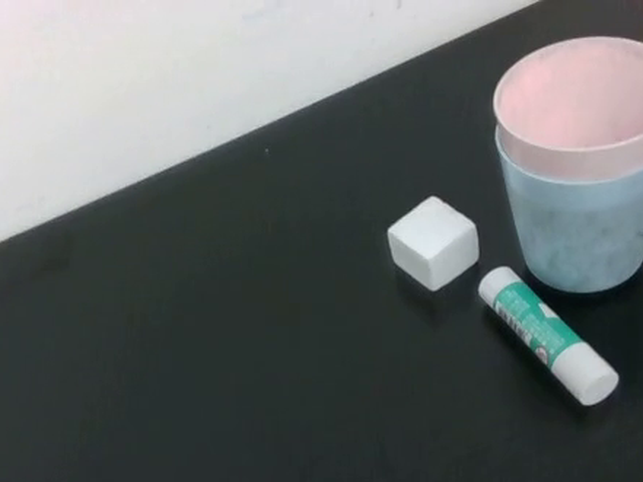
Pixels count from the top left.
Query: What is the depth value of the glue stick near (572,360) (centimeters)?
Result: 41
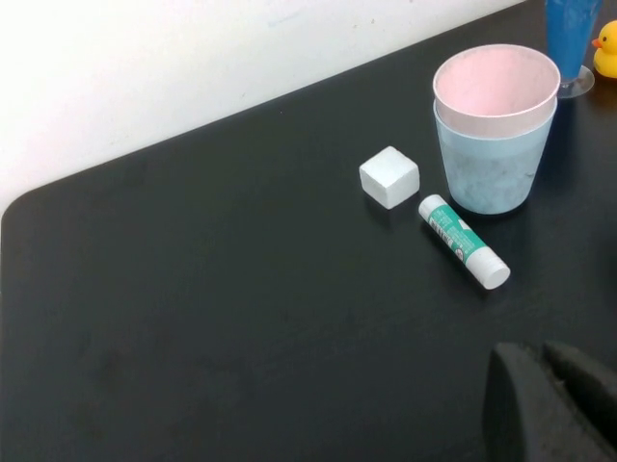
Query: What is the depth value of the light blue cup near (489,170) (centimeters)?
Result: 41
